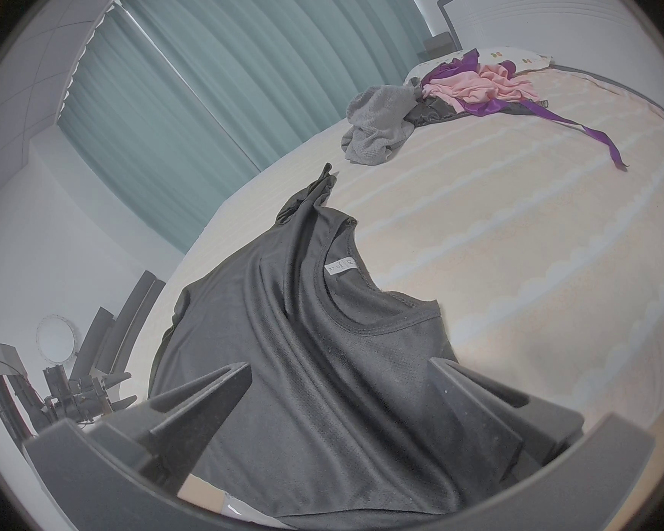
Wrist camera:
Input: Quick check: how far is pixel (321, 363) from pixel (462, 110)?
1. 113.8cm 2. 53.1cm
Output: 2.
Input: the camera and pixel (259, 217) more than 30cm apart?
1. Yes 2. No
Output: 1.
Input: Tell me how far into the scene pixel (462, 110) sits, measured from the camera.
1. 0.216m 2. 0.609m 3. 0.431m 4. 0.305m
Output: 4.
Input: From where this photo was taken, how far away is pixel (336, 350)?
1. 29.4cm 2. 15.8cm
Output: 2.
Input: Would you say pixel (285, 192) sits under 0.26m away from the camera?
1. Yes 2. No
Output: 2.
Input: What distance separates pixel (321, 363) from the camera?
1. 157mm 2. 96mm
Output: 1.
